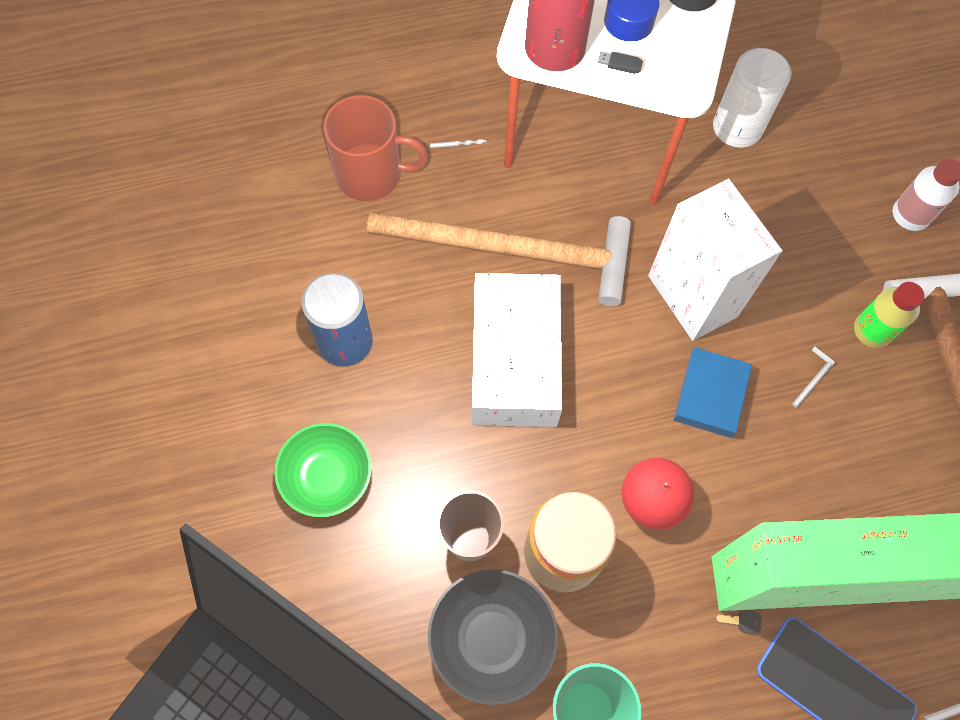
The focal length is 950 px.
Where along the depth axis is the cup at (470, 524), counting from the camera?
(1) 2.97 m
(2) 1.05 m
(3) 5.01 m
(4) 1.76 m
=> 2
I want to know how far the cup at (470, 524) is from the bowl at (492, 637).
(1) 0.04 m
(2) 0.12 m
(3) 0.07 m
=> 2
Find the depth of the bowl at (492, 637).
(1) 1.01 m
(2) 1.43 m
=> 1
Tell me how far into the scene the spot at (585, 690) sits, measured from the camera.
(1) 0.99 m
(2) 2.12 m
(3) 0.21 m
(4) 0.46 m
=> 1
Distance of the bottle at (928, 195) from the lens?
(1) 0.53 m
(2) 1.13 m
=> 2
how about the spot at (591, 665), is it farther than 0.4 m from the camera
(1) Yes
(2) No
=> 1
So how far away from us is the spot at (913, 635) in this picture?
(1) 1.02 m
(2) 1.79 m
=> 1
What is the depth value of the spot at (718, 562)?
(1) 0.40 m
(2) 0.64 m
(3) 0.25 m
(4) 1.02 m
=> 4
